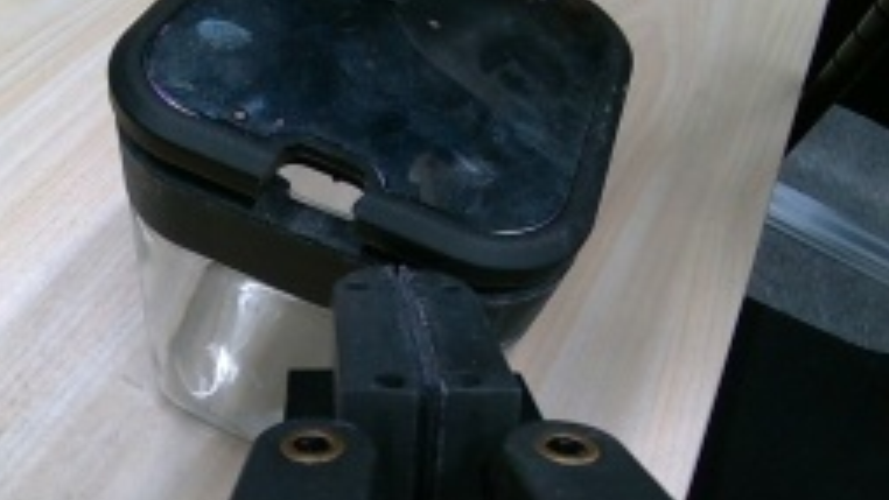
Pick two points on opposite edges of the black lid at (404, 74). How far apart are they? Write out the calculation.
Real span ≈ 7.4 cm
Opposite edges: (151, 9), (615, 129)
Span in the image = √((615 - 151)² + (129 - 9)²) = 479 px
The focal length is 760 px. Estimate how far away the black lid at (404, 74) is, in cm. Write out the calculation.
Distance = focal length × real span / span in the image = 760 × 7.4 / 479 = 11.7 cm
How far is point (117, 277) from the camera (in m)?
0.197
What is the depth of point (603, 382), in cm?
20.4
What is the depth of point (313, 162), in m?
0.107
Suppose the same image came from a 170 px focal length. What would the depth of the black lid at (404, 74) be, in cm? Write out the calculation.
Distance = focal length × real span / span in the image = 170 × 7.4 / 479 = 2.6 cm
